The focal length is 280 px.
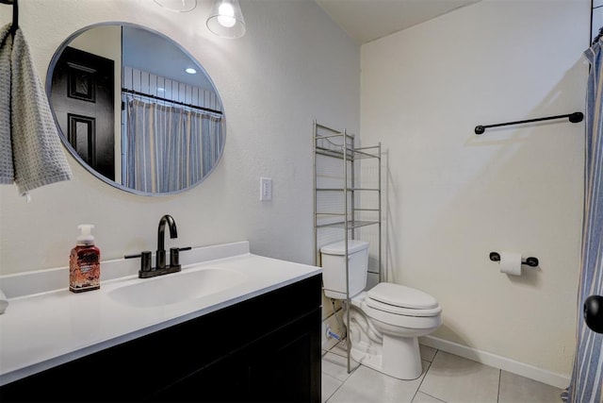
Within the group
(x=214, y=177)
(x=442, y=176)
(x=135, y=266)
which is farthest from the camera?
(x=442, y=176)

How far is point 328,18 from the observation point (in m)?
2.03

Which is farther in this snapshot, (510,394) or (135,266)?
(510,394)

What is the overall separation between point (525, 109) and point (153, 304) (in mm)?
2265

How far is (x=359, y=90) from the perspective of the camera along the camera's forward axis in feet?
7.91

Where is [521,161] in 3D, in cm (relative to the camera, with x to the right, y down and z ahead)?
(138, -25, 175)

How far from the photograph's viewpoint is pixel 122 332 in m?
0.58

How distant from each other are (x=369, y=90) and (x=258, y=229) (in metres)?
1.63

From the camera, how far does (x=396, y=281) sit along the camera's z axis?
2.23 metres

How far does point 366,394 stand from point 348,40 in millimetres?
2480

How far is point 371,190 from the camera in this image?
2238 millimetres

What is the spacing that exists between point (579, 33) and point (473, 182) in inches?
38.4

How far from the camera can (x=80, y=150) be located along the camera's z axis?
0.90 meters

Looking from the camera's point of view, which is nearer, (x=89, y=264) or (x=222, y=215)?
(x=89, y=264)

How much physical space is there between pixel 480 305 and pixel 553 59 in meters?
1.59

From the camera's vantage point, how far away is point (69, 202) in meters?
0.88

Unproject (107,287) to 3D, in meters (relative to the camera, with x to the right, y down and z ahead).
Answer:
(-0.61, 0.27, 0.87)

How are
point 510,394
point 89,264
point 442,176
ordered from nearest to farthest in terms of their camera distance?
point 89,264
point 510,394
point 442,176

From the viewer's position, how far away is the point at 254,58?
57.9 inches

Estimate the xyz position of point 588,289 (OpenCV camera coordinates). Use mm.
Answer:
(1110, 339, 1075)

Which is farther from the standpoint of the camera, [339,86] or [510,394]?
[339,86]

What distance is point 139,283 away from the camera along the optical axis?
928 mm

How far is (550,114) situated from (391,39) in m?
1.25
